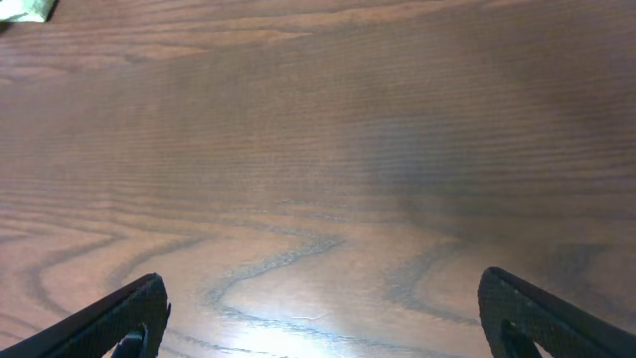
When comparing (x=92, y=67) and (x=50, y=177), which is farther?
(x=92, y=67)

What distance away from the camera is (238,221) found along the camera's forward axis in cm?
25.5

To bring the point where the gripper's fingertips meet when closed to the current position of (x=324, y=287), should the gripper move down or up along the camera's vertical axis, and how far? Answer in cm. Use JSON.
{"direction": "down", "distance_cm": 4.2}

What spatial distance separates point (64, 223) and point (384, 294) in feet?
0.986

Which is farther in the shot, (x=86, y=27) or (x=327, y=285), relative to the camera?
(x=86, y=27)

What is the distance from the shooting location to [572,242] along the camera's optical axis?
192 millimetres

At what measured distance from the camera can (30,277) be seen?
0.976ft

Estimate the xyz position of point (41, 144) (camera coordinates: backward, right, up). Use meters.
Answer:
(-0.340, -0.292, 0.035)

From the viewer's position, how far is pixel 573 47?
22.1cm

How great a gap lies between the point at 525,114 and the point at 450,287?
0.127 metres

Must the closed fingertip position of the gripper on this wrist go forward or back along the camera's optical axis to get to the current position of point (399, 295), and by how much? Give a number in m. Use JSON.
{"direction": "forward", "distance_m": 0.115}

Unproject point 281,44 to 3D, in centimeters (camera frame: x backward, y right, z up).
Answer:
(-28.9, -3.0, 12.0)

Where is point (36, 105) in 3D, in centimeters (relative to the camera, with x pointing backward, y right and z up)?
(-35.9, -31.3, 8.1)

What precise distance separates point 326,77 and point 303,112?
1.42 inches

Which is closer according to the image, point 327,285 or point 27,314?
point 327,285

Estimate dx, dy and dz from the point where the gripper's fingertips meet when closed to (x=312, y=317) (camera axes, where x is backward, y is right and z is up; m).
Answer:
(-0.127, -0.002, -0.061)

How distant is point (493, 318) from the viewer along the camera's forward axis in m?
0.087

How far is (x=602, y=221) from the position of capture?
0.191 m

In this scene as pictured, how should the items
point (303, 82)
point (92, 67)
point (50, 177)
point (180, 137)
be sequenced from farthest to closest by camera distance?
point (92, 67) → point (50, 177) → point (180, 137) → point (303, 82)

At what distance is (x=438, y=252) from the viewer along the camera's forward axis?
0.211 metres

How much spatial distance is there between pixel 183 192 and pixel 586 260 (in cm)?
28.9

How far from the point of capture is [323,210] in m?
0.239

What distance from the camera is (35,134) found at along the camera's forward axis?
34.7 centimetres

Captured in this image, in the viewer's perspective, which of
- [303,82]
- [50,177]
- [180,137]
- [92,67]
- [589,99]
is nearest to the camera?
[589,99]

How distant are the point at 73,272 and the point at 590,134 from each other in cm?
41.7

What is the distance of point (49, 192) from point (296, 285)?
0.903ft

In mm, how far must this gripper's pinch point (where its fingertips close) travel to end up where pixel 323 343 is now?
143
